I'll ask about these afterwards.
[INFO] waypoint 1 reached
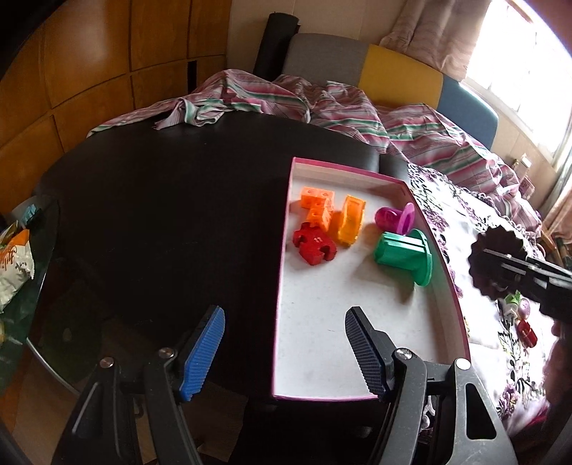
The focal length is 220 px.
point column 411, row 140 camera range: 59.4 cm
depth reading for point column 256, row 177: 31.4 cm
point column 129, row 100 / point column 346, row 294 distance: 105.3 cm
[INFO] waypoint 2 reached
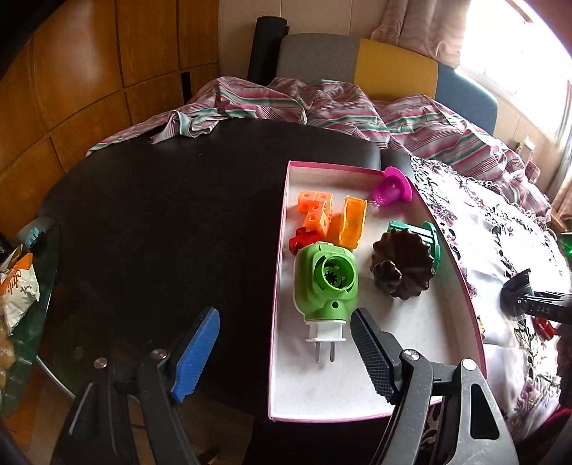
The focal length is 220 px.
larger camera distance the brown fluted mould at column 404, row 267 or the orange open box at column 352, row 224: the orange open box
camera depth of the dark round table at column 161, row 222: 25.7 cm
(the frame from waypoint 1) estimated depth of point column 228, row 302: 19.0 cm
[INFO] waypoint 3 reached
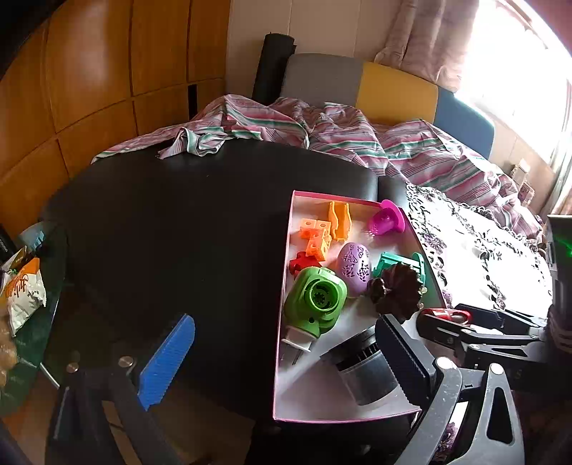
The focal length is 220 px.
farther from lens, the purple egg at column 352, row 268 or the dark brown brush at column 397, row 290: the purple egg
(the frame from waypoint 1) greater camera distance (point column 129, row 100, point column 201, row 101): point column 129, row 100
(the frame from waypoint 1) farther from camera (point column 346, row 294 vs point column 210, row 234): point column 210, row 234
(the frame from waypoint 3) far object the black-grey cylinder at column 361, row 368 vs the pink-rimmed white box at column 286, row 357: the pink-rimmed white box
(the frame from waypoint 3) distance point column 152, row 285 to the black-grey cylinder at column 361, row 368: 23.8 cm
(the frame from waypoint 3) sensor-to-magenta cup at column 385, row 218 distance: 29.2 cm
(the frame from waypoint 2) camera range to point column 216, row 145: 40.3 cm
